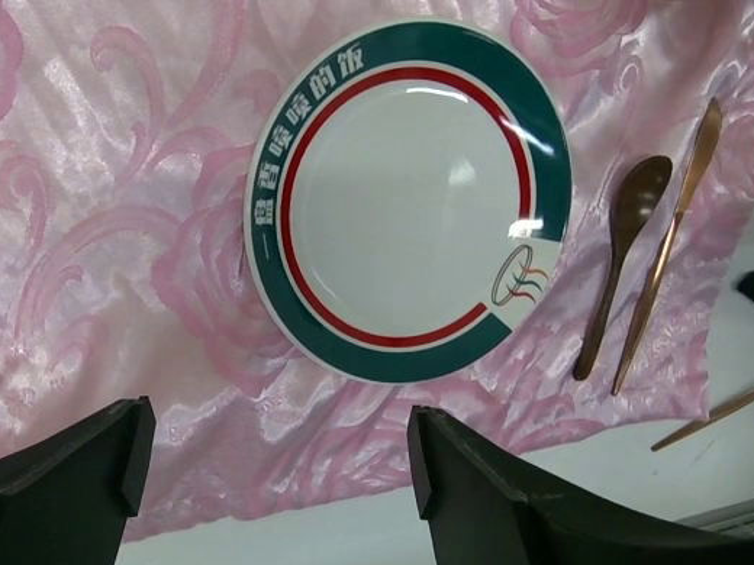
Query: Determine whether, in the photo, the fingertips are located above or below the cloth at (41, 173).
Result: Below.
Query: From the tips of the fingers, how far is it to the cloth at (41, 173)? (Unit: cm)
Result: 19.7 cm.
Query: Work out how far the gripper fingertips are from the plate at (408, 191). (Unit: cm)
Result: 21.8 cm.
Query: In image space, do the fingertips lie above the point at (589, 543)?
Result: Yes.
